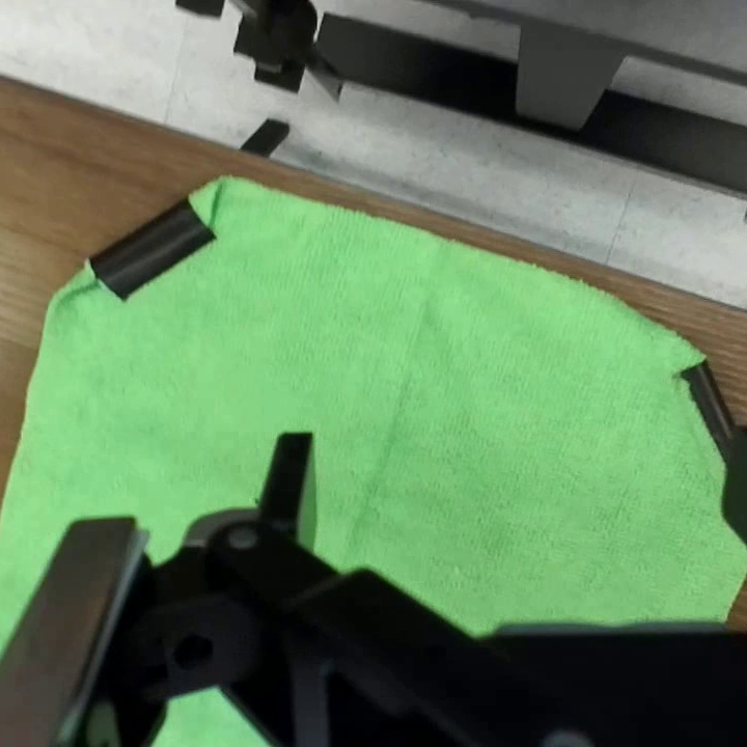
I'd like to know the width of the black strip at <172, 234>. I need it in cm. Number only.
1.9
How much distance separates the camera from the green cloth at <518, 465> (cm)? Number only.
29.8
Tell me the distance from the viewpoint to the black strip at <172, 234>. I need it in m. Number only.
0.303
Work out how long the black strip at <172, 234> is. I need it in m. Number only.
0.048
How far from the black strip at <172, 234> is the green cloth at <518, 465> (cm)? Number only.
16.4
